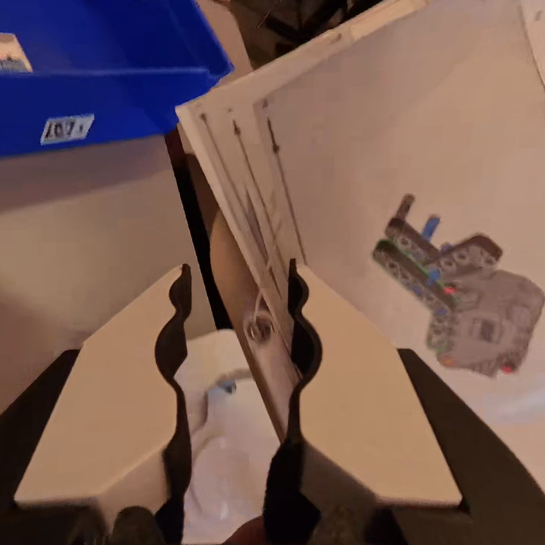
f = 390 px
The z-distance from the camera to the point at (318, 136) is 15 cm.
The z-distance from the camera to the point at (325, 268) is 15 cm.
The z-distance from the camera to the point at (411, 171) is 14 cm.
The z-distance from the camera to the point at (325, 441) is 7 cm.
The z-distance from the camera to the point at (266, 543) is 22 cm.
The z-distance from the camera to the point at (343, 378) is 8 cm.
